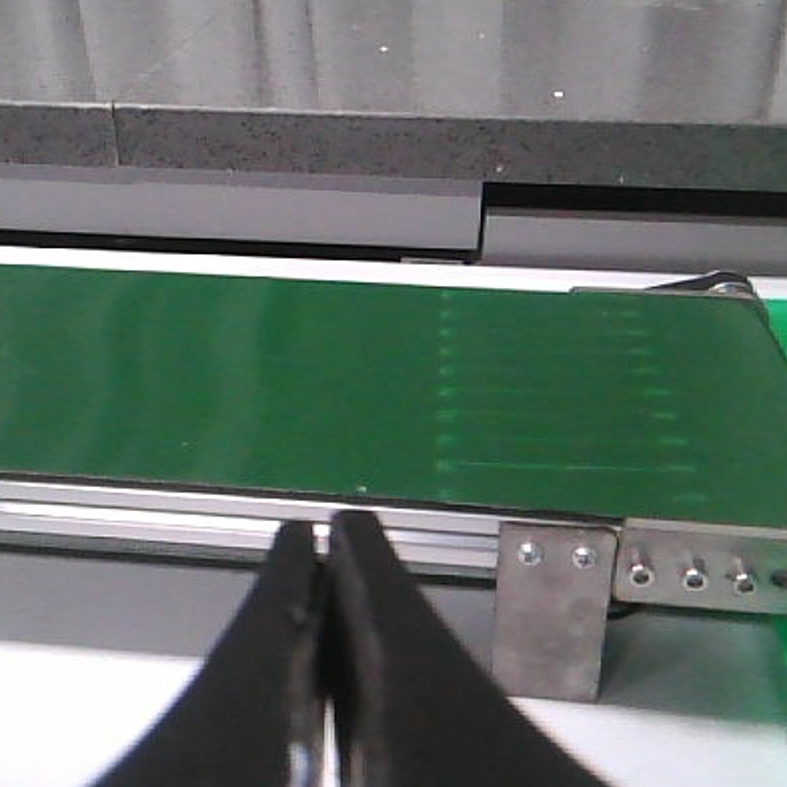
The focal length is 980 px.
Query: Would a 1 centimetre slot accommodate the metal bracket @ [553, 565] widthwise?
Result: no
